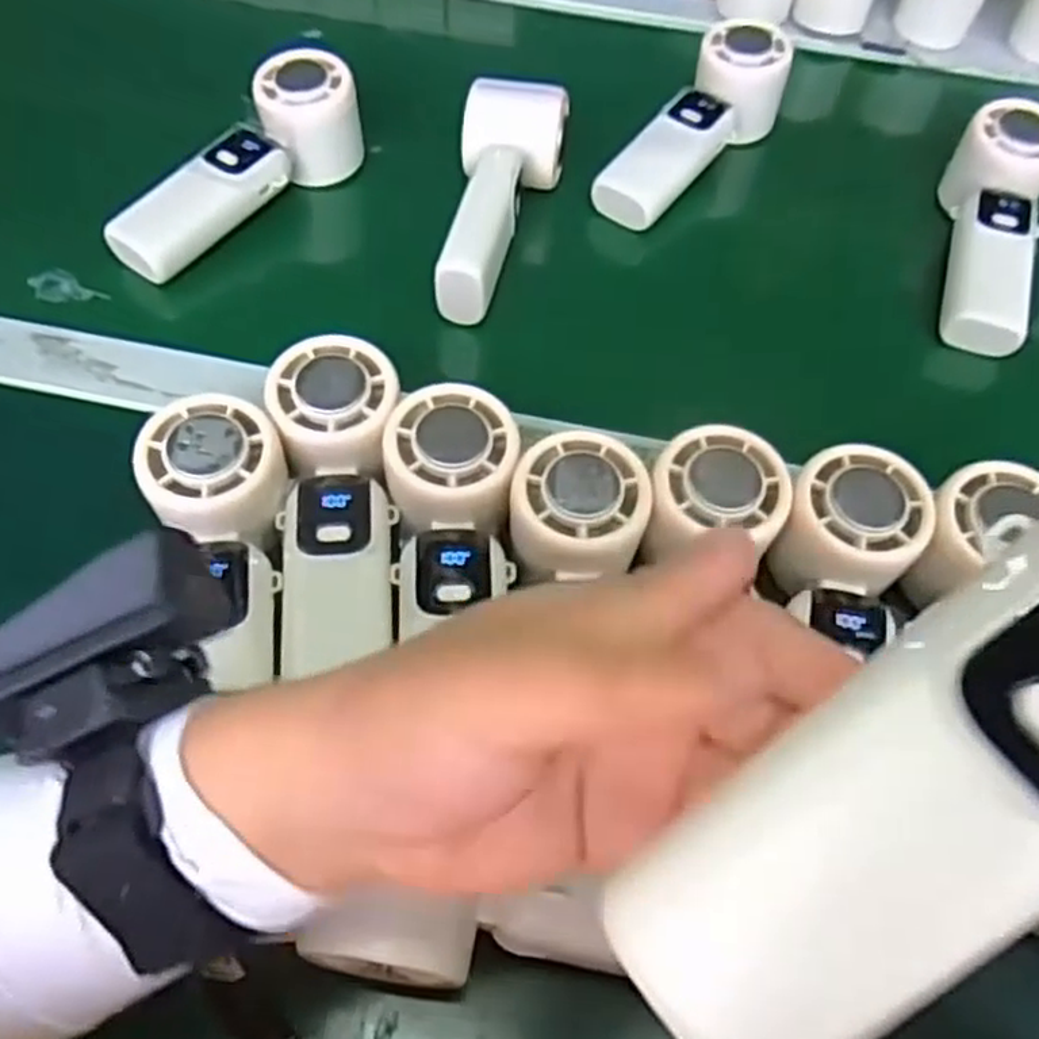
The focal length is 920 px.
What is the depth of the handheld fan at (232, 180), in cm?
50.9
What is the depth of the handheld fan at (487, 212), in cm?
50.3
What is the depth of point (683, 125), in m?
0.537
